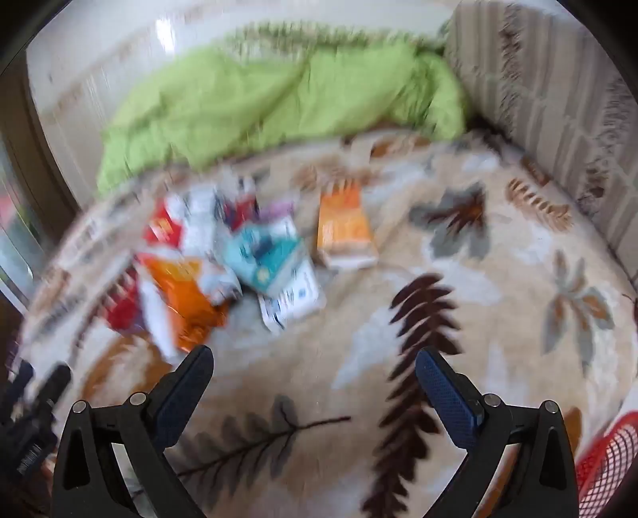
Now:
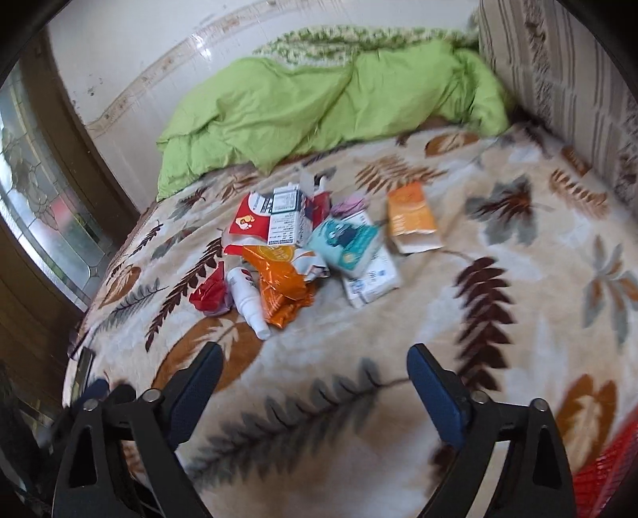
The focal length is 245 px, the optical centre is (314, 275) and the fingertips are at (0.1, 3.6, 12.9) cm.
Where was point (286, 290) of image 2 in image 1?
[189, 313]
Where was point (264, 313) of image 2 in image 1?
[172, 336]
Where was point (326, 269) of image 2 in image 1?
[237, 289]
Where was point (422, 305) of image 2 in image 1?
[349, 332]
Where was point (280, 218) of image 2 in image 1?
[196, 226]
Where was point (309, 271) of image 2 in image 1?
[216, 291]
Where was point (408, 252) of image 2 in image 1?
[336, 268]
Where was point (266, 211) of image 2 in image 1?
[183, 218]
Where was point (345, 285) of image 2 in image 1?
[260, 306]
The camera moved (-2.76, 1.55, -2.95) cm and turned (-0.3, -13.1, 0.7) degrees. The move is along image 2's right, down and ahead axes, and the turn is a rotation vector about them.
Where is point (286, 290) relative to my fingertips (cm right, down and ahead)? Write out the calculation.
Match in image 1: (189, 313)
Lens distortion: too large to triangulate
Estimated depth ≈ 20.5 cm
Right of the camera = (x − centre x) × depth ÷ focal length = (286 − 314) × 20.5 ÷ 245 = -2.3 cm
Down from the camera = (y − centre y) × depth ÷ focal length = (290 − 275) × 20.5 ÷ 245 = 1.3 cm
Offset = (right, down, depth) − fingertips = (-2.3, 1.3, 20.5) − (0.1, 3.6, 12.9) = (-2.4, -2.3, 7.6) cm
If I closed now, would that point be between the fingertips? no
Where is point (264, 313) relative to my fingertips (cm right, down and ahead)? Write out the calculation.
Match in image 1: (172, 336)
Lens distortion: too large to triangulate
Estimated depth ≈ 22.7 cm
Right of the camera ≈ -4.8 cm
Down from the camera ≈ 3.6 cm
Offset = (right, down, depth) − fingertips = (-4.8, 3.6, 22.7) − (0.1, 3.6, 12.9) = (-4.9, 0.0, 9.8) cm
If I closed now, would that point be between the fingertips? no
